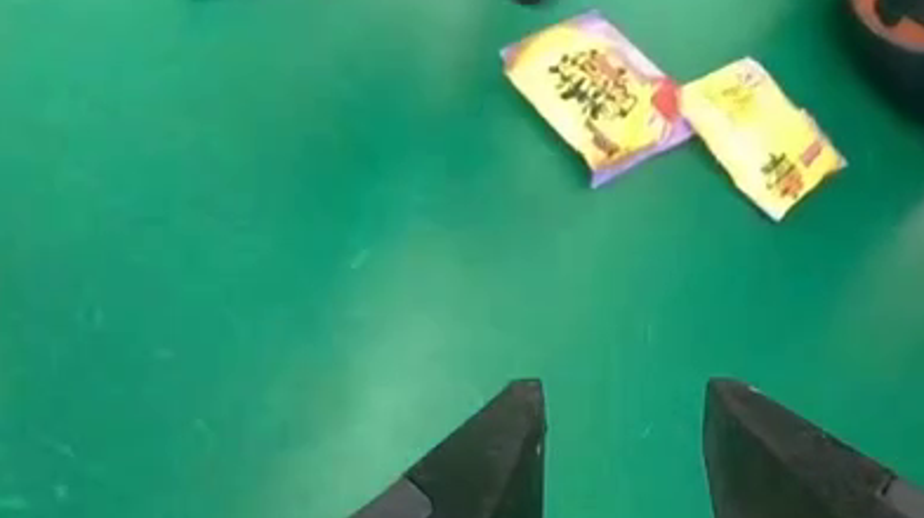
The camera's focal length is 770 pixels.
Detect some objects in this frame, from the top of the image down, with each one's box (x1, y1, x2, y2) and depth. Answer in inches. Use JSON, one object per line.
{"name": "yellow candy packet", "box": [502, 12, 691, 186], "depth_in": 13.5}
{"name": "yellow candy packet", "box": [681, 59, 846, 221], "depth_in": 14.7}

